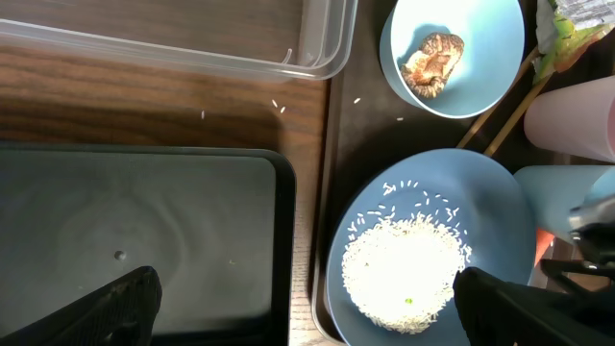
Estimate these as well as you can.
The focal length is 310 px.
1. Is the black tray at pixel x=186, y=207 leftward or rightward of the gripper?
left
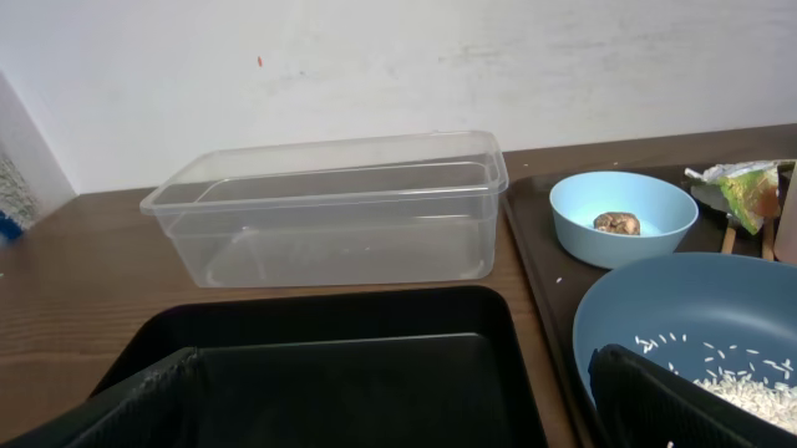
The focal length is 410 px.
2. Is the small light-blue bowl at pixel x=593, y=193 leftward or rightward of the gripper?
right
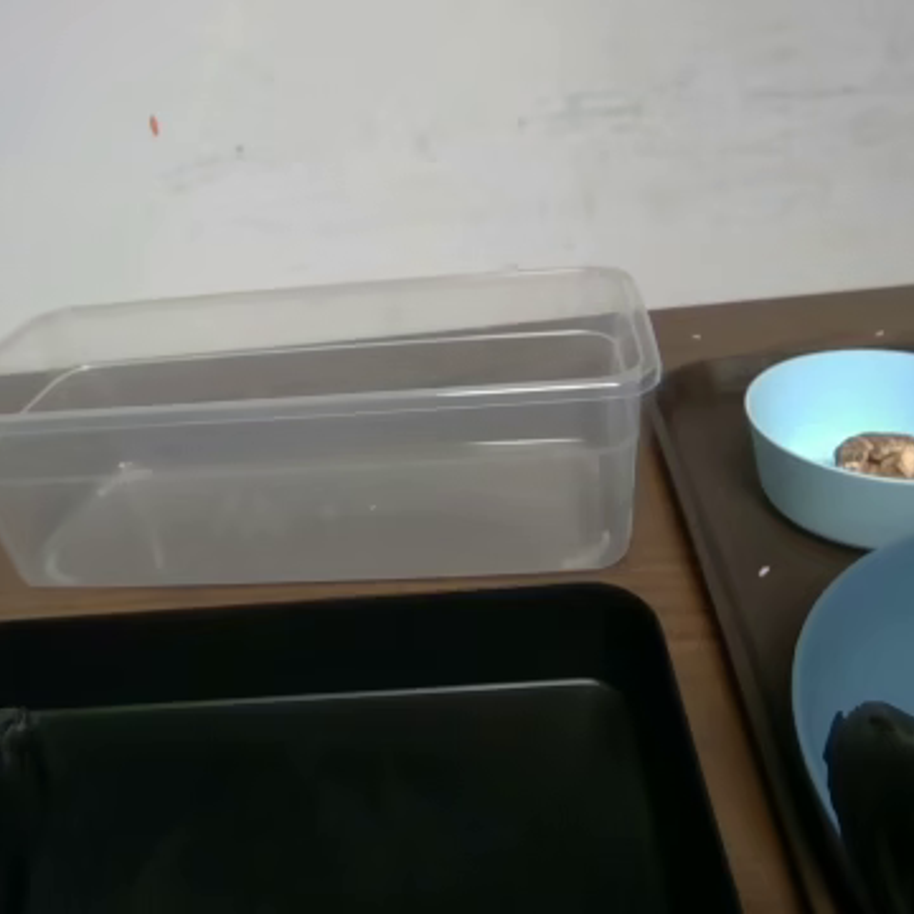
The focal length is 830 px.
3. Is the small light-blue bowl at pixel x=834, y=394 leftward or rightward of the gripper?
right
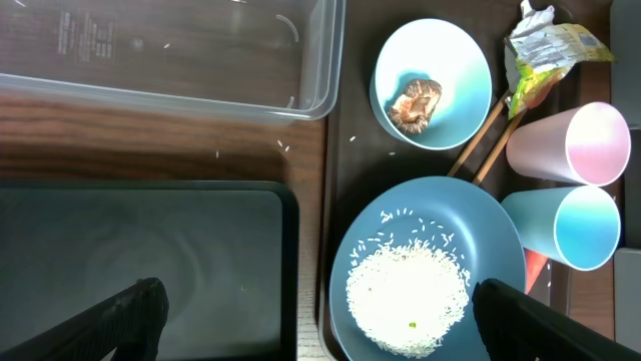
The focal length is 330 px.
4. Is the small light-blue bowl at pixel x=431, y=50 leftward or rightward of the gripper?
right
